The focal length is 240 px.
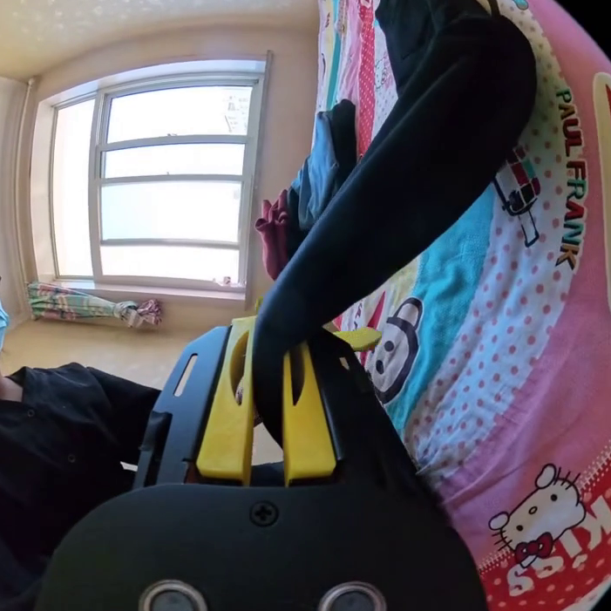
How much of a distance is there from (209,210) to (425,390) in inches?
69.60

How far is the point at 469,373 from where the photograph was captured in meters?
0.21

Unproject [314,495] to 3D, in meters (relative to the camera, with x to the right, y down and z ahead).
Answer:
(0.004, 0.043, 0.045)

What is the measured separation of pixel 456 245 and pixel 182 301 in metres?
1.74

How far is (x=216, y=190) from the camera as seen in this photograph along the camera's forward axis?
1.56 metres

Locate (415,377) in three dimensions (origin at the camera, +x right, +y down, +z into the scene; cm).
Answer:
(14.1, 8.8, 28.7)

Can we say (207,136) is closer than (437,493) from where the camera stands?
No

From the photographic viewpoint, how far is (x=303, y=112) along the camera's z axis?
4.100 feet

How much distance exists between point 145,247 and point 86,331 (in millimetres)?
830

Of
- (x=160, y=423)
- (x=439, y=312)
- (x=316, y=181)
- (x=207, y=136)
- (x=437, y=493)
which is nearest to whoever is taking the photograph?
(x=160, y=423)

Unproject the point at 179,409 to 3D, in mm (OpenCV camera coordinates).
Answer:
(-39, 33, 65)

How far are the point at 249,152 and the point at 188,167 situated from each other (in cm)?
46.2

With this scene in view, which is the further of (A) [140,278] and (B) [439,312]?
(A) [140,278]

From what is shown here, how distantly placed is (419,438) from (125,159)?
221.7 centimetres

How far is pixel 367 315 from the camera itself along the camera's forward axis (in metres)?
0.44

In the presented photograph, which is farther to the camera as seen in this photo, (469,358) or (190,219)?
(190,219)

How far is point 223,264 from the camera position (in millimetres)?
1761

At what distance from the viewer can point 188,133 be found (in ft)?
4.49

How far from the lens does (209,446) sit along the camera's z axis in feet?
0.19

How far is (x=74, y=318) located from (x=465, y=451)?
2287 mm

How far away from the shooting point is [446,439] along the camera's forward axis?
0.21 metres

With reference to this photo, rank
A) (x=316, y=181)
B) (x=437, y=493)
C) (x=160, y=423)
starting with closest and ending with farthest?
(x=160, y=423), (x=437, y=493), (x=316, y=181)

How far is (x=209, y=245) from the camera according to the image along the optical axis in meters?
1.69
